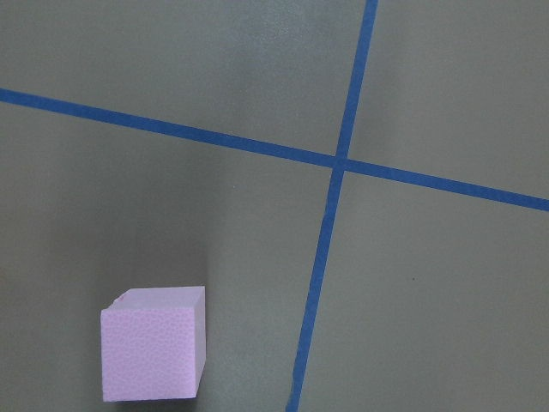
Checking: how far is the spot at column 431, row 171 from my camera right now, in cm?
33.8 cm.
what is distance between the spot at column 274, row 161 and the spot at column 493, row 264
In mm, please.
211 mm.
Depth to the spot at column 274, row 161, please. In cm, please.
32.8 cm.
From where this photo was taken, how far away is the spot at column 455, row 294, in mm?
342 mm.
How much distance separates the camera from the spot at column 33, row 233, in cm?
31.5 cm.
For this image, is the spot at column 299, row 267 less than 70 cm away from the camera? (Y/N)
Y.
